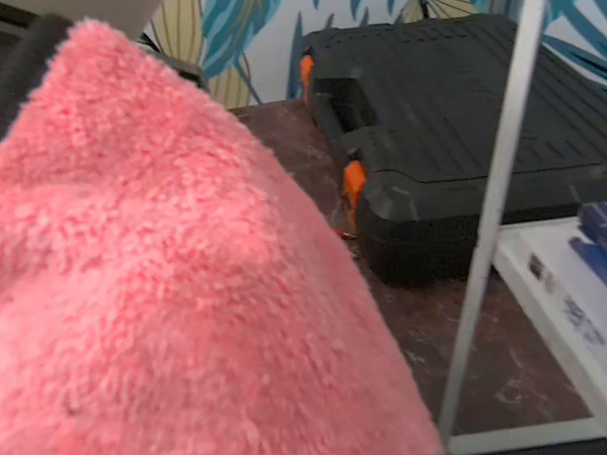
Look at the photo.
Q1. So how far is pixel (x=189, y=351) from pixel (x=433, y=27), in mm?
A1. That's roughly 724 millimetres.

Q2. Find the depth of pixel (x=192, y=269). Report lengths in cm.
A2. 7.4 centimetres.

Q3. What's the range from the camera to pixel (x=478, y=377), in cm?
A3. Pixel (x=478, y=377) sits about 44.8 centimetres away.

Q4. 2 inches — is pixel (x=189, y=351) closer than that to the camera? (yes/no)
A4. No

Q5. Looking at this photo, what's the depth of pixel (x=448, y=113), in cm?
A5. 56.7 centimetres, roughly.

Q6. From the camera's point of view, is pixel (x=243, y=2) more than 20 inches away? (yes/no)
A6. Yes

